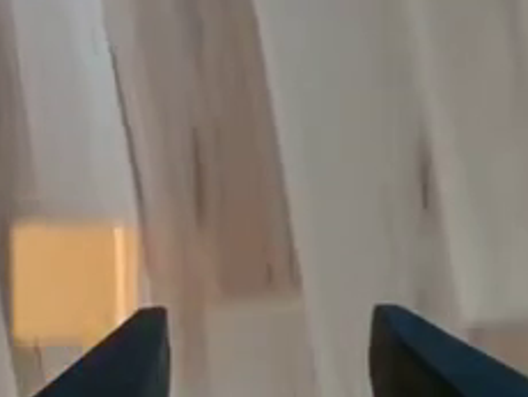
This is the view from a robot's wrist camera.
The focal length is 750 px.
The width across the orange cube at 72,281 works out to 3.2 centimeters.
